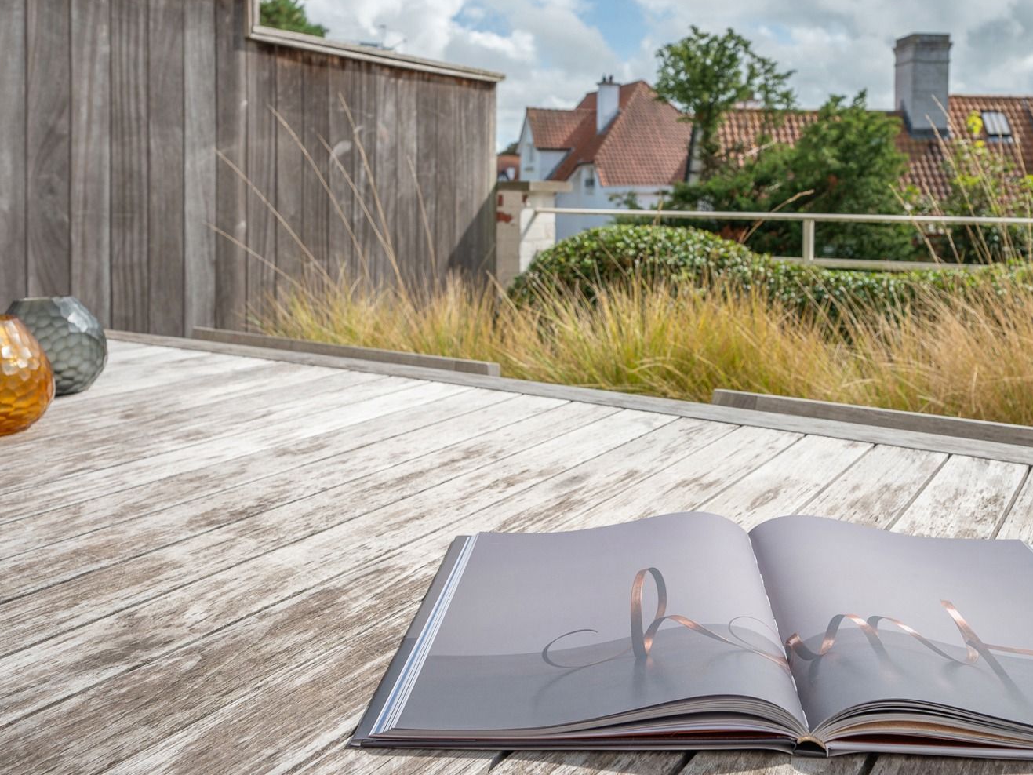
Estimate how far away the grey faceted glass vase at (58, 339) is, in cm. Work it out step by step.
Endpoints: (25, 298), (81, 391)
Actual size ≈ 17.8 cm
Apparent size = √((81 − 25)² + (391 − 298)²) = 109 px
Focal length ≈ 890 px
Depth = focal length × actual size / apparent size = 890 × 17.8 / 109 = 145.3 cm
